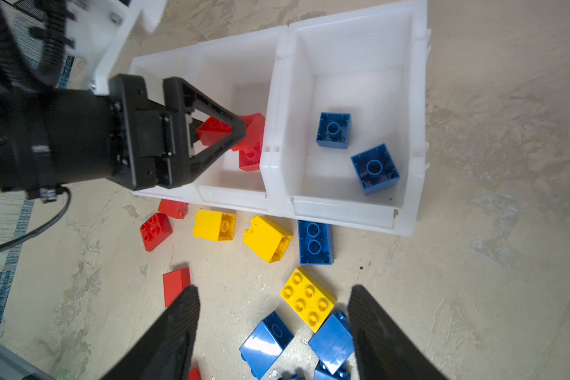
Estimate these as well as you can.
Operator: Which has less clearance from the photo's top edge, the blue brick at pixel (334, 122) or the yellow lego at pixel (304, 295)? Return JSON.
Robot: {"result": "the blue brick"}
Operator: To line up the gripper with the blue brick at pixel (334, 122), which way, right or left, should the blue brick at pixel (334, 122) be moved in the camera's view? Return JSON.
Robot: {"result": "left"}
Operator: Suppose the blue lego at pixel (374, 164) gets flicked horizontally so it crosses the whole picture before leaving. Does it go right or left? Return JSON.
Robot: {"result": "left"}
